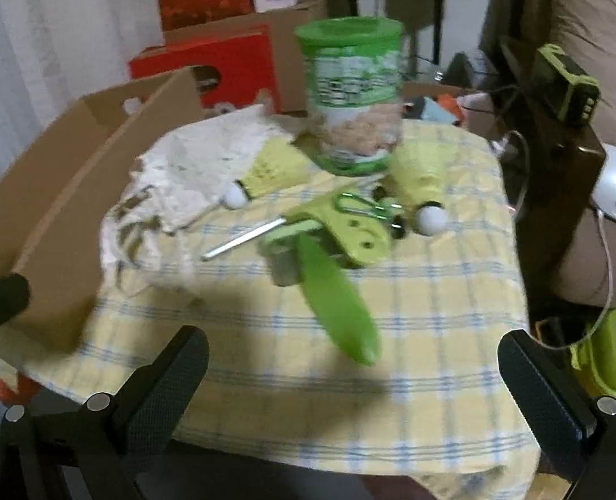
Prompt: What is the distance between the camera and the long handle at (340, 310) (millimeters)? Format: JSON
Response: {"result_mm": 243}

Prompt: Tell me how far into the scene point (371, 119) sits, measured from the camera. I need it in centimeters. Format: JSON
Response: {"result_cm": 30.4}

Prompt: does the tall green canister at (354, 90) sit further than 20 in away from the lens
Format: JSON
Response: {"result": false}

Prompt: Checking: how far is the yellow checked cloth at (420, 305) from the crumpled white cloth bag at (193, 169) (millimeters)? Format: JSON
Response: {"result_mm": 253}

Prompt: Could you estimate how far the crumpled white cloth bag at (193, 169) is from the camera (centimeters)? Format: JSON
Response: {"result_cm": 34.0}

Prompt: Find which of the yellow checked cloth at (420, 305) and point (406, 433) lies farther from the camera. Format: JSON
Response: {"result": "yellow checked cloth at (420, 305)"}

